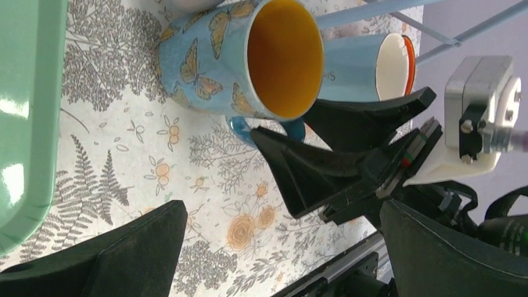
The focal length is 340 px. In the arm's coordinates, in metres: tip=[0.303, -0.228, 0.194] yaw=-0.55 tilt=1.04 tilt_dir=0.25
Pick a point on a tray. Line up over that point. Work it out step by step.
Tray: at (13, 0)
Where the gripper would land: (110, 153)
Offset right in the image ≈ -0.048 m
Offset up in the image ≈ 0.102 m
Image right, in the arm's axes = (cos(yaw), sin(yaw)) = (cos(-0.55), sin(-0.55)) = (0.853, -0.523)
Image up, in the arm's axes = (-sin(yaw), cos(yaw)) = (0.523, 0.853)
Move = offset right · image right + offset up · image up = -0.048 · (0.853, -0.523) + 0.102 · (0.523, 0.853) = (0.012, 0.112) m
Goal = tip + move = (0.303, -0.228) + (0.012, 0.112) = (0.315, -0.116) m
Distance to move = √(0.012² + 0.112²) = 0.113 m
Lined up before the move (within 0.02 m)? 0.113 ≥ 0.02, so no
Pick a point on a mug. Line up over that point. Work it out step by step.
Mug: at (241, 63)
Where the gripper would land: (110, 153)
Offset right in the image ≈ 0.039 m
Offset up in the image ≈ 0.065 m
Image right, in the arm's axes = (cos(yaw), sin(yaw)) = (cos(-0.55), sin(-0.55)) = (0.853, -0.523)
Image up, in the arm's axes = (-sin(yaw), cos(yaw)) = (0.523, 0.853)
Move = offset right · image right + offset up · image up = 0.039 · (0.853, -0.523) + 0.065 · (0.523, 0.853) = (0.067, 0.035) m
Goal = tip + move = (0.303, -0.228) + (0.067, 0.035) = (0.370, -0.193) m
Distance to move = √(0.067² + 0.035²) = 0.076 m
Lined up before the move (within 0.02 m)? 0.076 ≥ 0.02, so no
